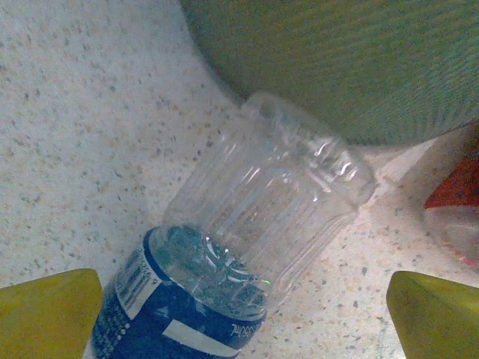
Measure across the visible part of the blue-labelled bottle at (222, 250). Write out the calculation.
Real span: about 8.1 cm
Edges: (167, 207), (284, 298)
Span in pixels = sqrt((284 - 167)^2 + (298 - 207)^2) = 148 px
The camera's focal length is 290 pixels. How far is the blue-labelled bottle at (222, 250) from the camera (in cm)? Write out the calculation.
Distance = focal length * real span / span in pixels = 290 * 8.1 / 148 = 15.9 cm
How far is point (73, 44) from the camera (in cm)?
18.1
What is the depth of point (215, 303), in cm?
10.0
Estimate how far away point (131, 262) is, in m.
0.112
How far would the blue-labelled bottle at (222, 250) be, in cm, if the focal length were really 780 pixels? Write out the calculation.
Distance = focal length * real span / span in pixels = 780 * 8.1 / 148 = 42.7 cm
